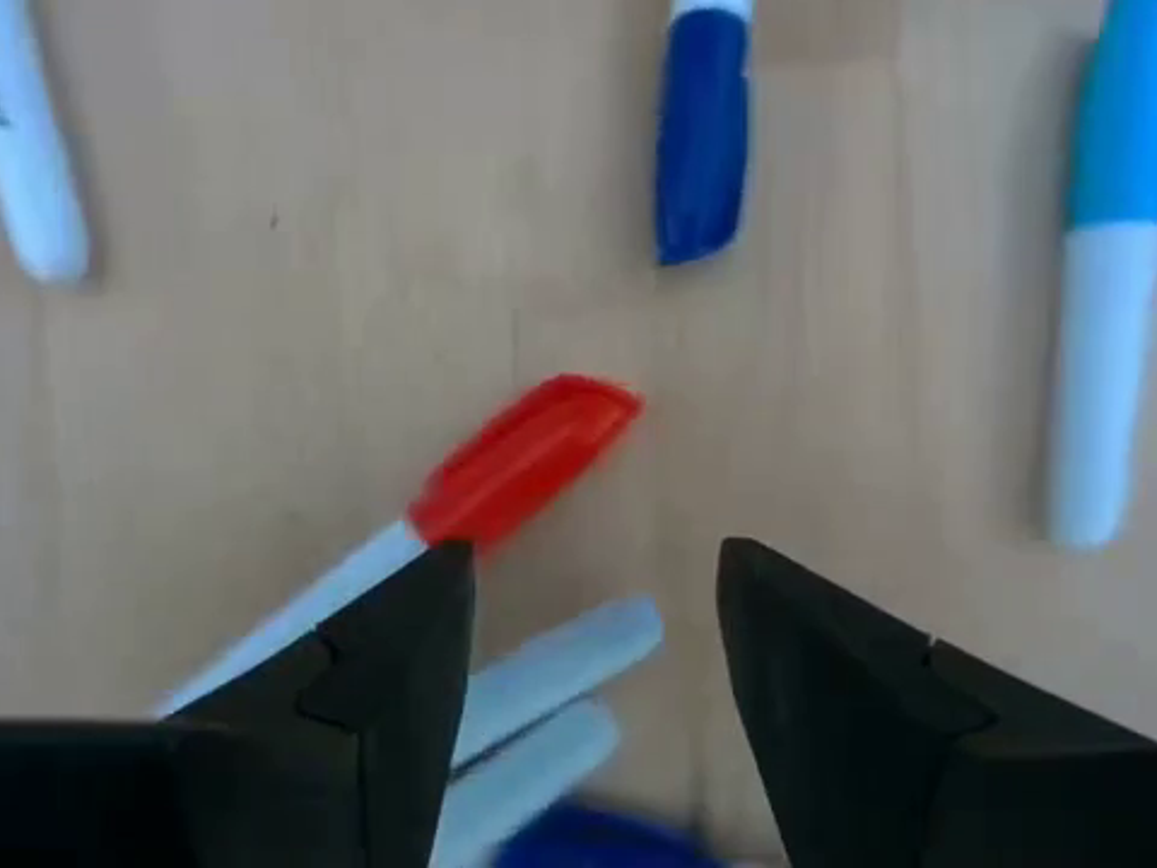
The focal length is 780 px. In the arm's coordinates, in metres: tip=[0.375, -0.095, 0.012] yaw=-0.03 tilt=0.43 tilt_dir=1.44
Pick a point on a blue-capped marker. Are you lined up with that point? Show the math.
Blue-capped marker: pixel (1124, 143)
Going straight down, the gripper lands at: (587, 569)
Gap right in the picture: about 0.085 m
Gap up in the picture: about 0.067 m
Picture right, in the arm's axes = (cos(yaw), sin(yaw)) = (cos(-0.03), sin(-0.03)) = (1.000, -0.030)
Picture up, in the arm's axes = (-sin(yaw), cos(yaw)) = (0.030, 1.000)
Move = gap right * picture right + gap up * picture up = 0.085 * (1.000, -0.030) + 0.067 * (0.030, 1.000) = (0.087, 0.064) m
Goal = tip + move = (0.375, -0.095) + (0.087, 0.064) = (0.462, -0.031) m
Distance to move = sqrt(0.087^2 + 0.064^2) = 0.108 m
Lined up (within 0.02 m)? 0.108 >= 0.02, so no
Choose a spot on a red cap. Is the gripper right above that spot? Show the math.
Red cap: pixel (502, 478)
Going straight down, the gripper lands at: (587, 569)
Gap right in the picture: about -0.013 m
Gap up in the picture: about 0.014 m
Picture right, in the arm's axes = (cos(yaw), sin(yaw)) = (cos(-0.03), sin(-0.03)) = (1.000, -0.030)
Picture up, in the arm's axes = (-sin(yaw), cos(yaw)) = (0.030, 1.000)
Move = gap right * picture right + gap up * picture up = -0.013 * (1.000, -0.030) + 0.014 * (0.030, 1.000) = (-0.013, 0.014) m
Goal = tip + move = (0.375, -0.095) + (-0.013, 0.014) = (0.362, -0.081) m
Distance to move = sqrt((-0.013)^2 + 0.014^2) = 0.019 m
Lined up (within 0.02 m)? 0.019 < 0.02, so yes
